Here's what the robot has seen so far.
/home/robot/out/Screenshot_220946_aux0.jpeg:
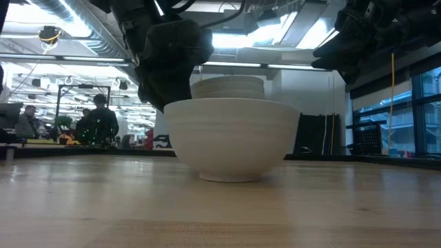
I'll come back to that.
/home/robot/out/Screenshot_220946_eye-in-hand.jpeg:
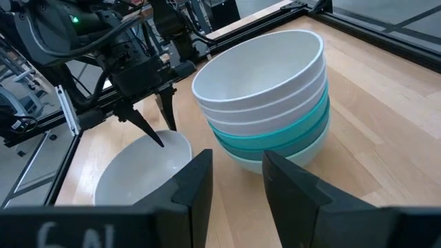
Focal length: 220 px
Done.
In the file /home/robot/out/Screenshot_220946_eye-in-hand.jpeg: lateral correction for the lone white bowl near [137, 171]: left
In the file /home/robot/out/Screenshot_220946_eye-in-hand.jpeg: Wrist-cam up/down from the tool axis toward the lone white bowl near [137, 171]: down
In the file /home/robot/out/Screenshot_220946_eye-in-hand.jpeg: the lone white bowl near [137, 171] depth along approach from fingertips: 21 cm
